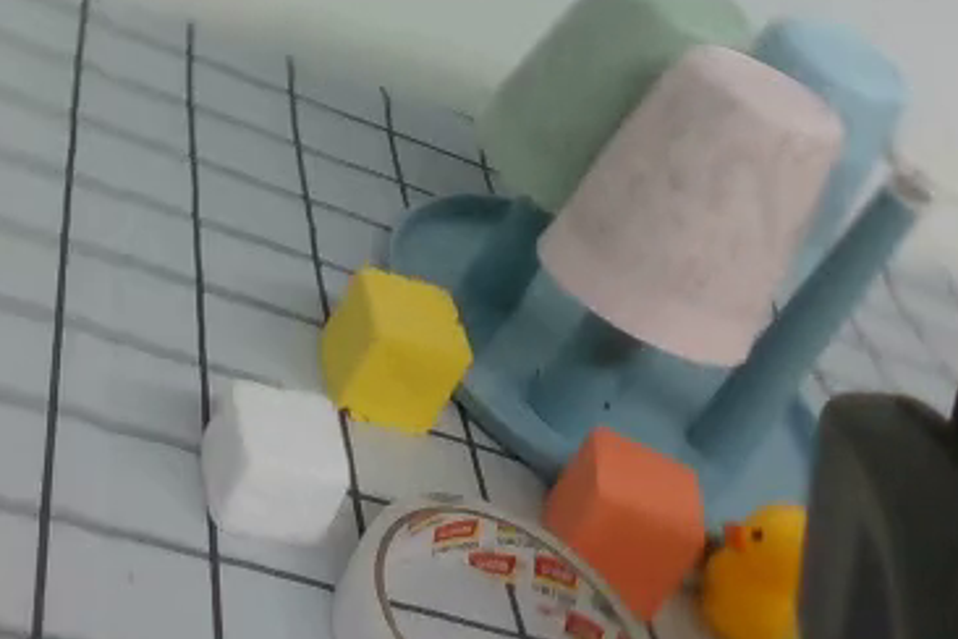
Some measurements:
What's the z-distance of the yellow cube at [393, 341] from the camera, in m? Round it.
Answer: Around 0.48 meters
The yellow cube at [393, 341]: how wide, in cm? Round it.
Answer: Around 4 centimeters
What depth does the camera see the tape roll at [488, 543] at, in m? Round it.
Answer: Around 0.46 meters
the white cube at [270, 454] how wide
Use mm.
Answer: Around 40 millimeters
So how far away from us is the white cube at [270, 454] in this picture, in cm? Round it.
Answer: Around 42 centimeters
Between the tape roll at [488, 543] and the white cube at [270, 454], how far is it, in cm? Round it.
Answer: Around 8 centimeters
